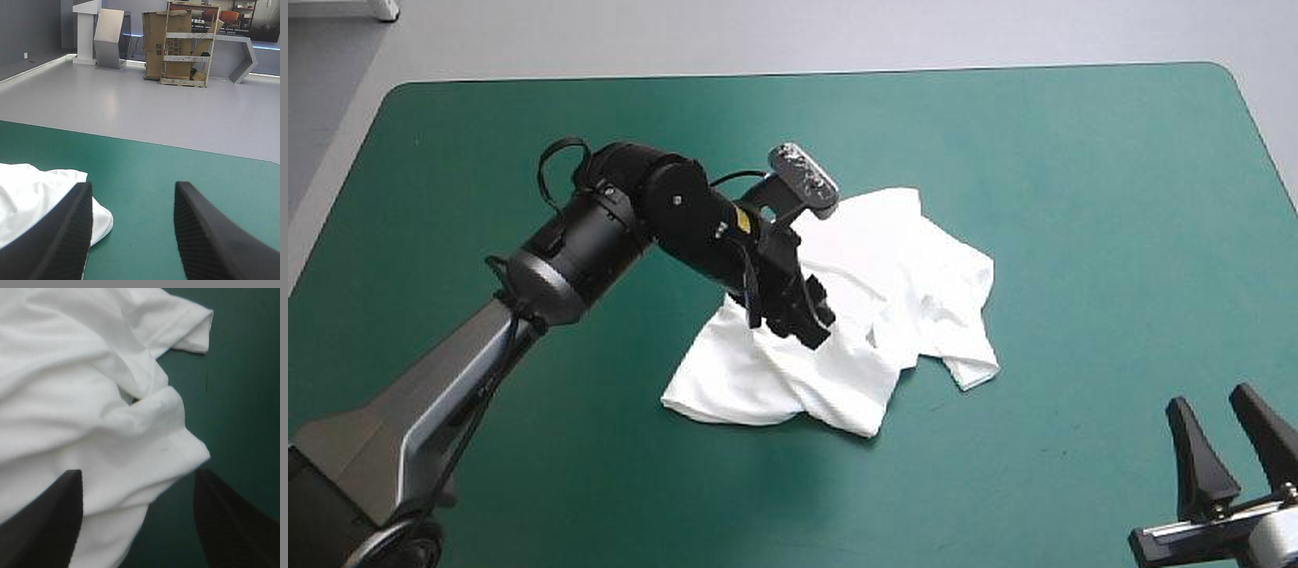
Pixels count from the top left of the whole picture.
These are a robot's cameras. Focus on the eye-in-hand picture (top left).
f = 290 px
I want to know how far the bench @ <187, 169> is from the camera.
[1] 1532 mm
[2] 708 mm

[2] 708 mm

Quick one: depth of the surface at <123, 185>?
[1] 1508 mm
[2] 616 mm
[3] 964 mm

[2] 616 mm

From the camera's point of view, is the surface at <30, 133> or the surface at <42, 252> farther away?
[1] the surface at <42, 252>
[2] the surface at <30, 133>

[2] the surface at <30, 133>

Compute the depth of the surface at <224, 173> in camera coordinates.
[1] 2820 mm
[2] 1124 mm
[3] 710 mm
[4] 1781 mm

[3] 710 mm

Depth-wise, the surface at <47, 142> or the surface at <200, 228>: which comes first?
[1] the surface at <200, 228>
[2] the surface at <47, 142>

[1] the surface at <200, 228>

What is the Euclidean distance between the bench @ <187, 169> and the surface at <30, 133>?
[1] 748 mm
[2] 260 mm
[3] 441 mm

[3] 441 mm

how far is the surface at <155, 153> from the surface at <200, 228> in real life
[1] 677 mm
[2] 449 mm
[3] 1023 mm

[1] 677 mm

